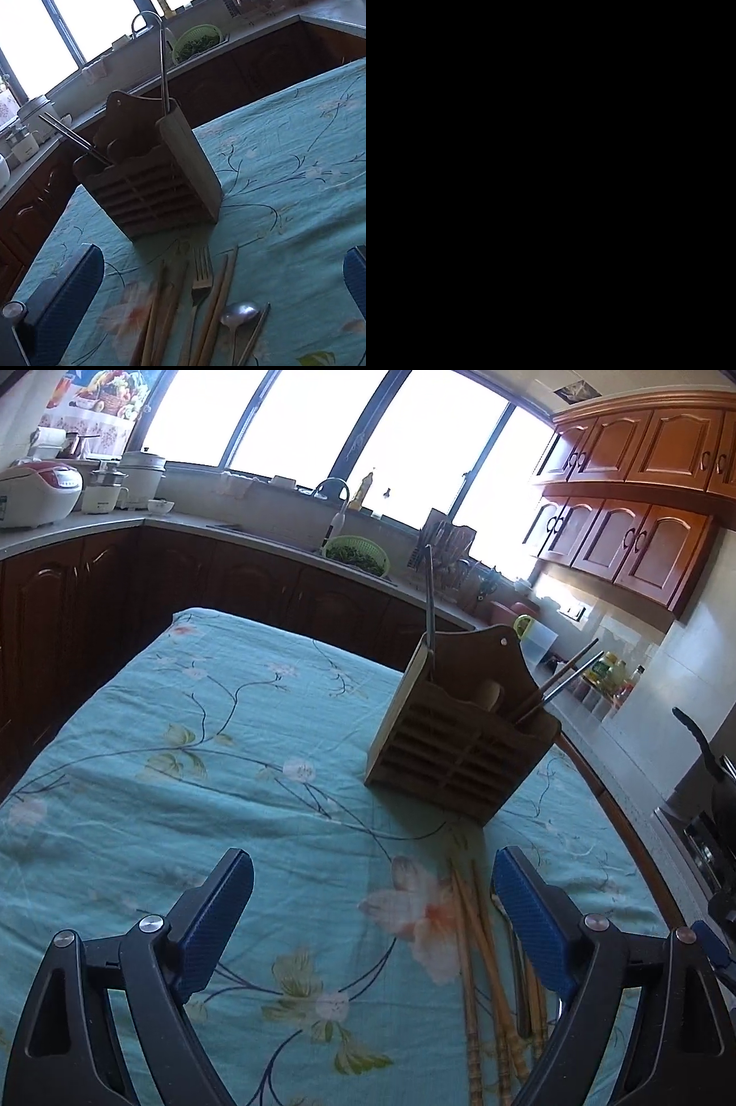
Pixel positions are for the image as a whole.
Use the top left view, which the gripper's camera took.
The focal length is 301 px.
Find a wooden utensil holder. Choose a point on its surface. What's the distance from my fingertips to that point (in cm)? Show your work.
Where the fingertips would meet: at (223, 243), depth ≈ 12.9 cm
Wooden utensil holder: at (157, 183), depth ≈ 32.2 cm
Forward = object depth - fingertip depth = 32.2 - 12.9 = 19.3 cm
Right of the fingertips ≈ -7.0 cm
Down from the fingertips ≈ -1.2 cm
Straight-line distance = √(forward² + right² + down²) = √(19.3² + (-7.0)² + (-1.2)²) = 20.6 cm
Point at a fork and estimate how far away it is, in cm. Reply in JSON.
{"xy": [202, 273], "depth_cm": 27.8}
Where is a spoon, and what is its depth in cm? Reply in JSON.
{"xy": [239, 314], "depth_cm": 21.4}
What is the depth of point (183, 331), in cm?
22.8
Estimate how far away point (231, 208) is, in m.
0.346
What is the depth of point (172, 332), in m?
0.231
